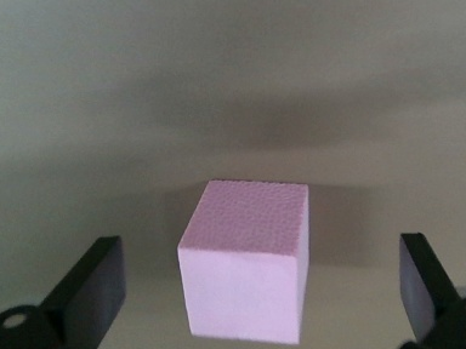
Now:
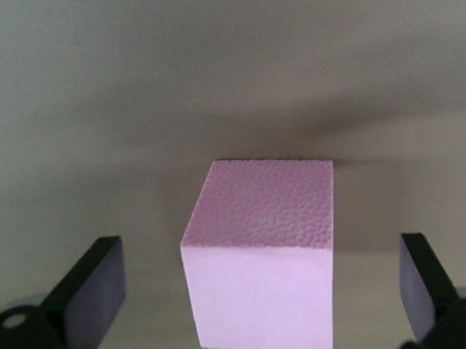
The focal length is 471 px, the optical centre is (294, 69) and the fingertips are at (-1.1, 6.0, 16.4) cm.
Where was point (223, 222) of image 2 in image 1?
[213, 231]
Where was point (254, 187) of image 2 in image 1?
[241, 203]
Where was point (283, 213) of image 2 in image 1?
[261, 226]
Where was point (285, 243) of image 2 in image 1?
[260, 250]
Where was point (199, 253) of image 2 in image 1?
[192, 255]
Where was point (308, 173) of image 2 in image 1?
[286, 195]
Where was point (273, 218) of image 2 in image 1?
[253, 230]
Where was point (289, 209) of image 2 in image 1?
[267, 222]
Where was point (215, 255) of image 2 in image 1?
[205, 257]
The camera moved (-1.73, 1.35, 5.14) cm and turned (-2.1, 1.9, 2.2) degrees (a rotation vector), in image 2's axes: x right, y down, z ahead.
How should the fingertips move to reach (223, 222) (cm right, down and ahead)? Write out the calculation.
Same point in image 1: (213, 231)
Lens distortion: small
Corrected for the turn = (213, 231) rotated by (2.1, -1.9, -2.2) degrees = (204, 216)
Parallax in x = 204 - 223 = -19 px
Pixels from centre = 204 - 294 = -90 px
Depth = (focal length · move right - pixels from centre · move ahead) / parallax = (471 · (-1.73) - (-90) · 5.14) / (-19) = (-814.83 - (-462.6)) / (-19) = -352.23 / (-19) = 18.5 cm
Right of the camera = (x - centre x) · depth / focal length = (223 - 294) · 18.5 / 471 = -2.8 cm
Down from the camera = (y - centre y) · depth / focal length = (222 - 69) · 18.5 / 471 = 6.0 cm
From the fingertips = (right, down, depth) - fingertips = (-2.8, 6.0, 18.5) - (-1.1, 6.0, 16.4) = (-1.7, 0.0, 2.1) cm
Would the fingertips close on that exact spot? no
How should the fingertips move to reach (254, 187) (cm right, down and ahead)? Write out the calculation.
Same point in image 1: (241, 203)
Lens distortion: small
Corrected for the turn = (241, 203) rotated by (2.1, -1.9, -2.2) degrees = (231, 187)
Parallax in x = 231 - 254 = -23 px
Pixels from centre = 231 - 294 = -63 px
Depth = (focal length · move right - pixels from centre · move ahead) / parallax = (471 · (-1.73) - (-63) · 5.14) / (-23) = (-814.83 - (-323.82)) / (-23) = -491.01 / (-23) = 21.3 cm
Right of the camera = (x - centre x) · depth / focal length = (254 - 294) · 21.3 / 471 = -1.8 cm
Down from the camera = (y - centre y) · depth / focal length = (187 - 69) · 21.3 / 471 = 5.3 cm
From the fingertips = (right, down, depth) - fingertips = (-1.8, 5.3, 21.3) - (-1.1, 6.0, 16.4) = (-0.7, -0.7, 4.9) cm
Would the fingertips close on that exact spot? no
